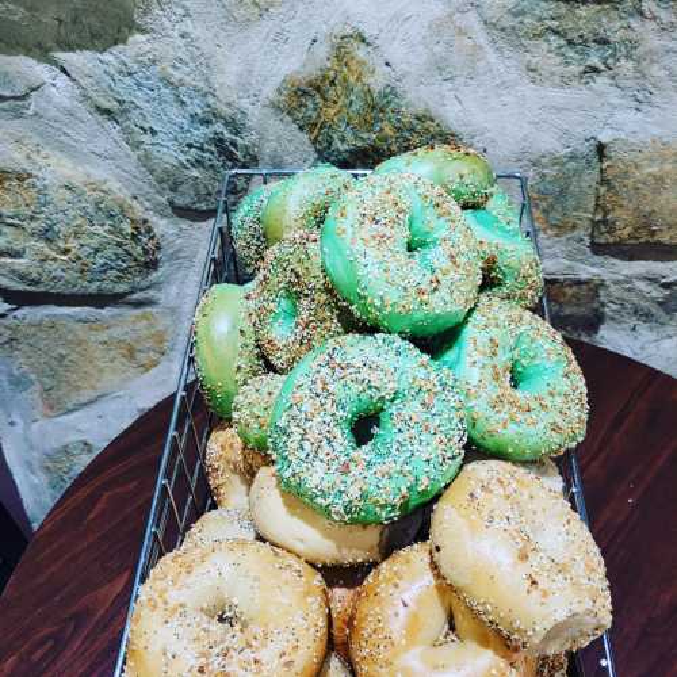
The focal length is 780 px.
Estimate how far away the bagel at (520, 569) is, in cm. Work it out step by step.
Endpoints: (451, 484), (601, 635)
Real size ≈ 16.6 cm
Size in the image = √((601 − 451)² + (635 − 484)²) = 213 px
Distance from the camera = focal length × real size / size in the image = 780 × 16.6 / 213 = 60.8 cm
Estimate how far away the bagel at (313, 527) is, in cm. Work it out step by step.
Endpoints: (249, 489), (380, 558)
Real size ≈ 12.9 cm
Size in the image = √((380 − 249)² + (558 − 489)²) = 148 px
Distance from the camera = focal length × real size / size in the image = 780 × 12.9 / 148 = 68.0 cm
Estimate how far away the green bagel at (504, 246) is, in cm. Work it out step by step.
Endpoints: (495, 185), (527, 307)
Real size ≈ 13.3 cm
Size in the image = √((527 − 495)² + (307 − 185)²) = 126 px
Distance from the camera = focal length × real size / size in the image = 780 × 13.3 / 126 = 82.3 cm
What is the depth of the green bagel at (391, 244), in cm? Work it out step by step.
Endpoints: (402, 173), (402, 335)
Real size ≈ 15.0 cm
Size in the image = 335 − 173 = 162 px
Distance from the camera = focal length × real size / size in the image = 780 × 15.0 / 162 = 72.2 cm
